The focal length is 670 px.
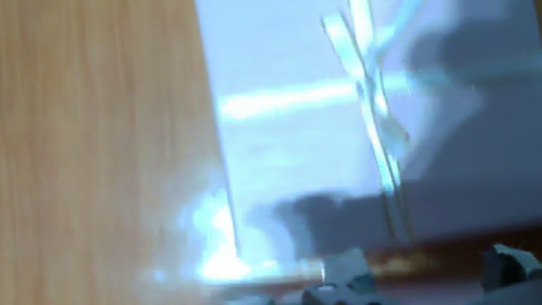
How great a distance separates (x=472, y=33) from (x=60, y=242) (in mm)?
220

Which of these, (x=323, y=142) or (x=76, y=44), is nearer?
(x=323, y=142)

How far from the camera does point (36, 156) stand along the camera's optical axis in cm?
34.3

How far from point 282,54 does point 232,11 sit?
30 mm

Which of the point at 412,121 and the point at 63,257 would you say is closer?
the point at 412,121

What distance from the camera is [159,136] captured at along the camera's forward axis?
0.338 m

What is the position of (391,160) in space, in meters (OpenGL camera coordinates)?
(0.053, -0.004, -0.296)

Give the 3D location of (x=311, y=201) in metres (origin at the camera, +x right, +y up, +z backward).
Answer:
(0.018, -0.021, -0.298)

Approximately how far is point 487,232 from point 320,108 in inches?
4.13

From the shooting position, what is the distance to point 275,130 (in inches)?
11.79

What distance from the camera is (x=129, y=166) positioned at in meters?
0.339

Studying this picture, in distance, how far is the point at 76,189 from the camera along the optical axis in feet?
1.118

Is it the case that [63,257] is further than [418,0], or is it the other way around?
[63,257]

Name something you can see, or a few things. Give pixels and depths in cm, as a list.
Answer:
- lid [377, 82]: 29.6 cm

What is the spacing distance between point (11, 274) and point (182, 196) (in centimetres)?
9.1

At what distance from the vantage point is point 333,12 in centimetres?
29.7

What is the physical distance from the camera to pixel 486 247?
32.4cm

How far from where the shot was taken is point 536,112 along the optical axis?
0.959 feet
